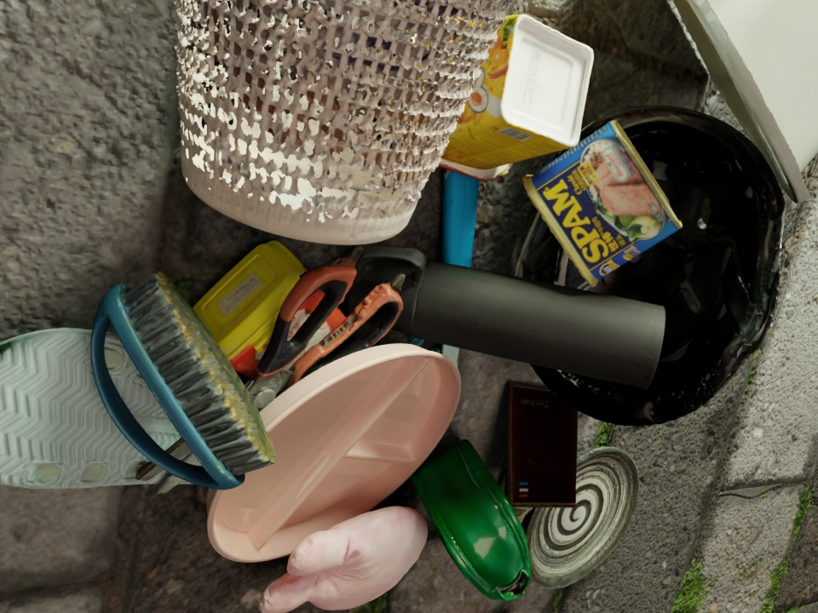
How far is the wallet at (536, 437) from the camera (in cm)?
79.5
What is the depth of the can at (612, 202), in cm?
60.3
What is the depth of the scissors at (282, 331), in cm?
53.9
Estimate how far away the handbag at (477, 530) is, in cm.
73.0
